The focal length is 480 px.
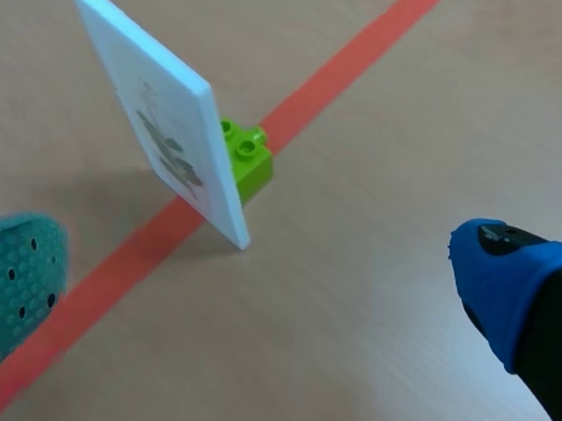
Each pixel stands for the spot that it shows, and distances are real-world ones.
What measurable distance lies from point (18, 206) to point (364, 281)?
0.168 meters

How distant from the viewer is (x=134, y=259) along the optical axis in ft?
0.701

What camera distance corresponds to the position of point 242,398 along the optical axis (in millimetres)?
182

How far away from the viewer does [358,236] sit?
211 millimetres

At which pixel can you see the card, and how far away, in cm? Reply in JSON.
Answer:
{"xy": [162, 124], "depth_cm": 17.2}

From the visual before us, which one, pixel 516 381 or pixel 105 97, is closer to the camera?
pixel 516 381

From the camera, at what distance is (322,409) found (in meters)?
0.178

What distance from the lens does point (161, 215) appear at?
0.223m

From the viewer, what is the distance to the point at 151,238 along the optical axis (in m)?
0.218

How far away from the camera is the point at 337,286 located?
0.658 feet

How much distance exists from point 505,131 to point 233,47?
0.154 meters

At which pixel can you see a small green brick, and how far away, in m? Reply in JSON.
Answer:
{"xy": [244, 157], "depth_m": 0.207}

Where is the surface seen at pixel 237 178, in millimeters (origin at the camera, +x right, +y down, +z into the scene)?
(-19, -14, 206)

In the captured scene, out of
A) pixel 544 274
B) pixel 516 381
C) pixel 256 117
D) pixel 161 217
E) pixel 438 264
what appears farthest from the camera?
pixel 256 117

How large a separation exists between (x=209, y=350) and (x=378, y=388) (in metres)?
0.069

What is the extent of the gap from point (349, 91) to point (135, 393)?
176 mm

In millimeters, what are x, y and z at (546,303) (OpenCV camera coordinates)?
(47, 16, 81)

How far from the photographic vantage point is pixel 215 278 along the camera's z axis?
8.12 inches

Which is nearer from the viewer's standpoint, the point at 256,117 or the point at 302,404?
the point at 302,404
